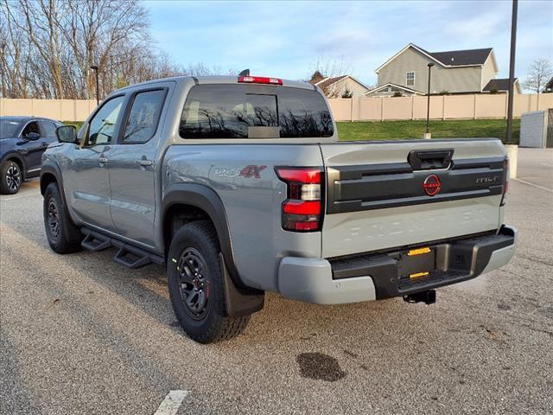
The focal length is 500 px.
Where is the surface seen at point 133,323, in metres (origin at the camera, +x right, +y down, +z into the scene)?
(-1.15, 0.94, 4.03)

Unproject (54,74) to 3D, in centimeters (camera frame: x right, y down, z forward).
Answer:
(-2107, -1256, 4731)

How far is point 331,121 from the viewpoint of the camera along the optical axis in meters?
5.09

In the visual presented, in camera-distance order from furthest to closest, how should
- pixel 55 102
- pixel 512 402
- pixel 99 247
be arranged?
pixel 55 102 > pixel 99 247 > pixel 512 402

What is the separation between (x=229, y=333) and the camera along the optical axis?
3535 millimetres

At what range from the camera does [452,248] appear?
3.38 meters

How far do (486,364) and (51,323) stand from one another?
3.29 meters

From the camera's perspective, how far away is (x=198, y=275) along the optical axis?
3607 millimetres

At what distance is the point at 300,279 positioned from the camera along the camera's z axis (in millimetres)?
2809

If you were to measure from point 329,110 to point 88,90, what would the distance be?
4883cm

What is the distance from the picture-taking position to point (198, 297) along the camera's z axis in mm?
3613

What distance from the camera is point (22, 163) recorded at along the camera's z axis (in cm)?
1193

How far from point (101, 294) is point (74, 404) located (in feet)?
6.62

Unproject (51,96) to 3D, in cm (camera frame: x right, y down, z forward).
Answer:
(-2364, -1166, 5247)

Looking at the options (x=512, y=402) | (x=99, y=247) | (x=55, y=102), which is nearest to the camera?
(x=512, y=402)

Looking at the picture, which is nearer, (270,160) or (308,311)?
(270,160)

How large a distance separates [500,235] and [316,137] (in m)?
2.00

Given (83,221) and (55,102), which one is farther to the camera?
(55,102)

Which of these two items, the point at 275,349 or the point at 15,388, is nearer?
the point at 15,388

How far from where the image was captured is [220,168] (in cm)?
329

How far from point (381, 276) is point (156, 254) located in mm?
2137

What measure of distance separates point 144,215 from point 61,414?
6.00ft

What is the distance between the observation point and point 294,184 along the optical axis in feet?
9.11
